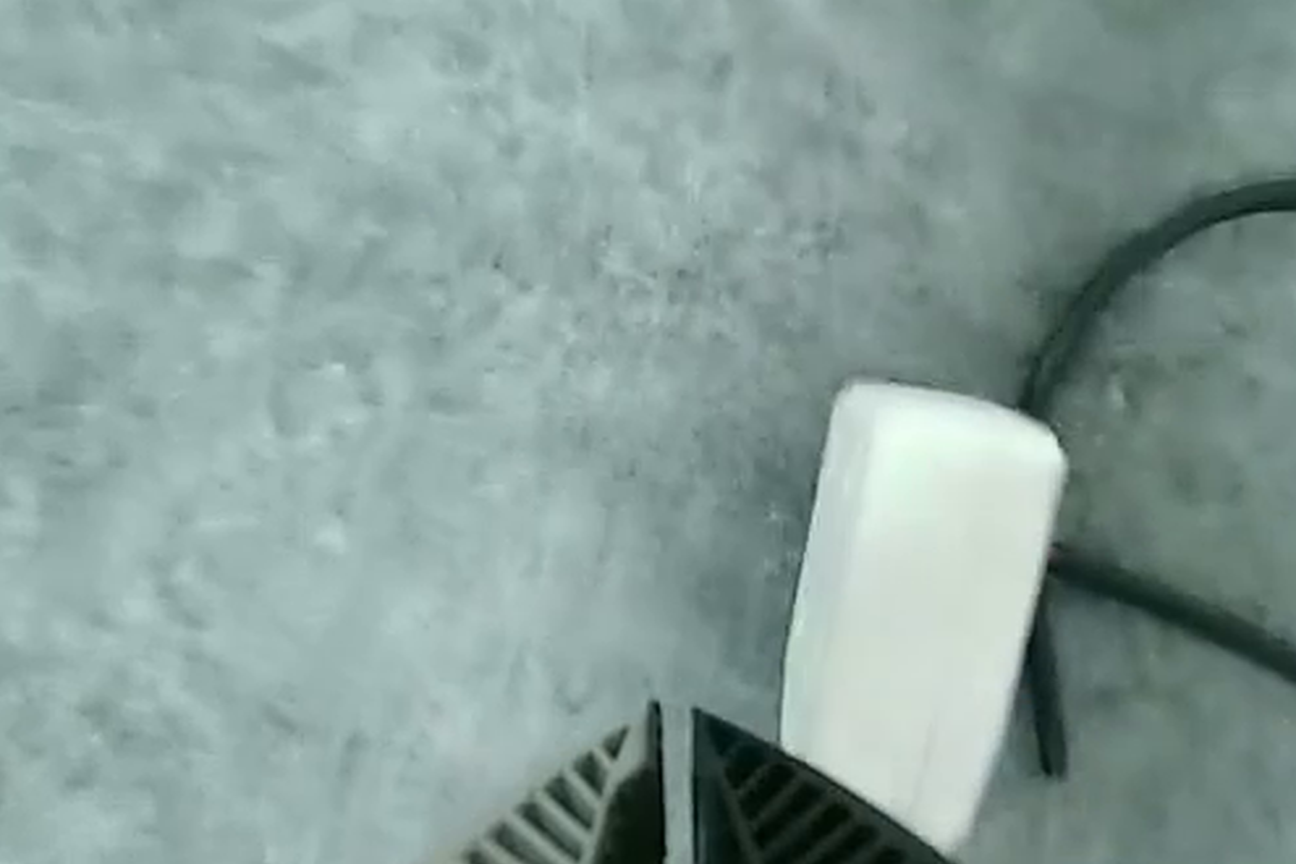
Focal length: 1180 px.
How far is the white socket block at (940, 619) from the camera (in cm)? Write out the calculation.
Actual size ≈ 2.8 cm
Edges: (800, 588), (1025, 639)
Size in pixels = √((1025 - 800)² + (639 - 588)²) = 231 px
Depth = focal length × actual size / size in pixels = 1180 × 2.8 / 231 = 14.3 cm
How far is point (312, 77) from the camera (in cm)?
14.5
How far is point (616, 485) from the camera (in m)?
0.152
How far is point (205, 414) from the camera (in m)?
0.145
